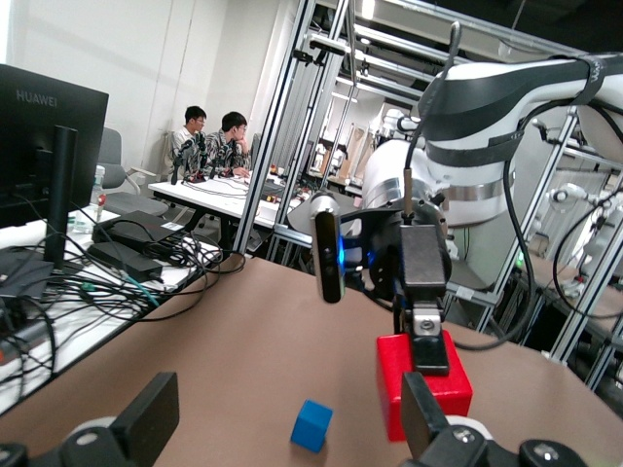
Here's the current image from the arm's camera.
Prompt: Need the closer of the surface at 595,128 and the surface at 399,348 to the camera.
Response: the surface at 399,348

Prompt: which one closer to camera, the surface at 405,201 or the surface at 457,430?
Response: the surface at 457,430

Prompt: Tell me the distance from the camera to the surface at 400,352. Roughly is fine.
Response: 0.32 metres

Prompt: I want the one farther from the camera, the surface at 311,432 or the surface at 391,340.
Response: the surface at 311,432

Prompt: Distance, the surface at 391,340 to the surface at 405,201? Roughly is fine.
Response: 0.13 metres

